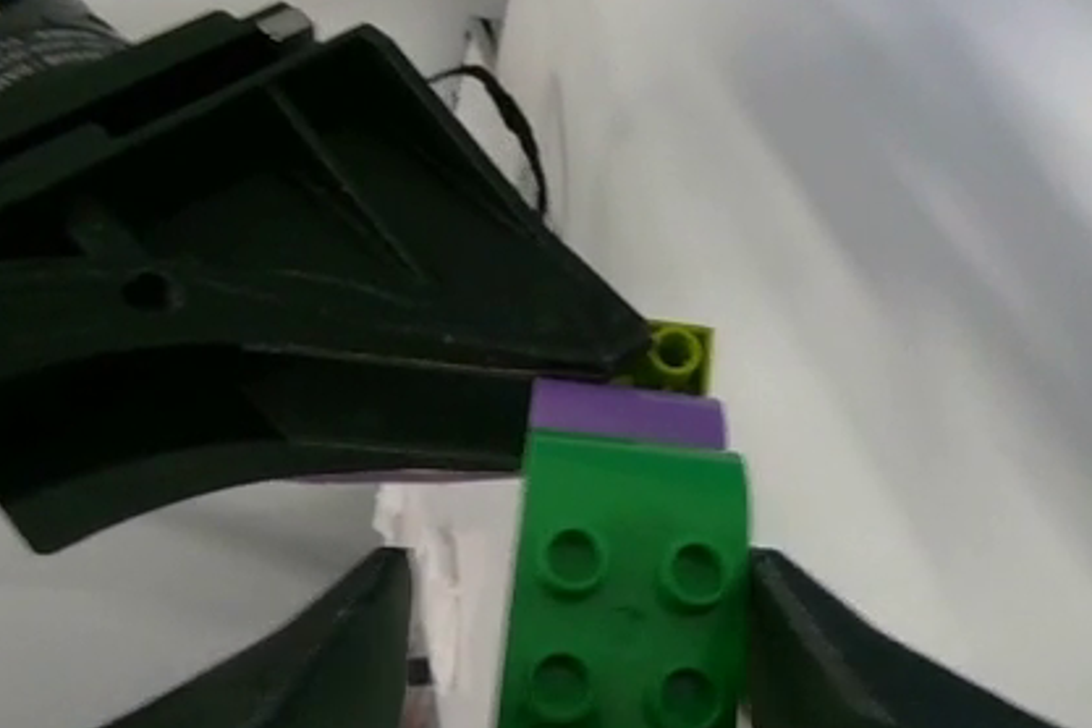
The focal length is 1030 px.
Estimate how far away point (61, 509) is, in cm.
19.8
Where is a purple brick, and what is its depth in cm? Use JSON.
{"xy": [564, 409], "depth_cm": 16.6}
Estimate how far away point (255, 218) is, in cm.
18.4
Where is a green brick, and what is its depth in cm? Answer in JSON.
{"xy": [629, 608], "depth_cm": 13.6}
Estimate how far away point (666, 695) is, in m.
0.13
